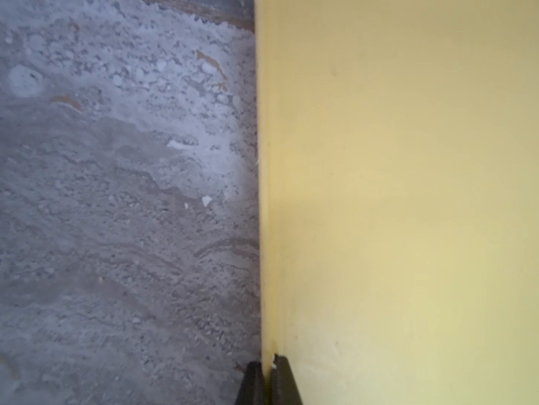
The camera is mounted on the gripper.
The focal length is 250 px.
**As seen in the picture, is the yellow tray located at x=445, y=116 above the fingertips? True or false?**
True.

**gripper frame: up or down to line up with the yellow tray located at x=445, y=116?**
Move the gripper up.

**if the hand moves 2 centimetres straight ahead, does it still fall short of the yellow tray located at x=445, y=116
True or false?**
true

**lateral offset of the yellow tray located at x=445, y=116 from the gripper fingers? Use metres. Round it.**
I'd say 0.07 metres to the right.

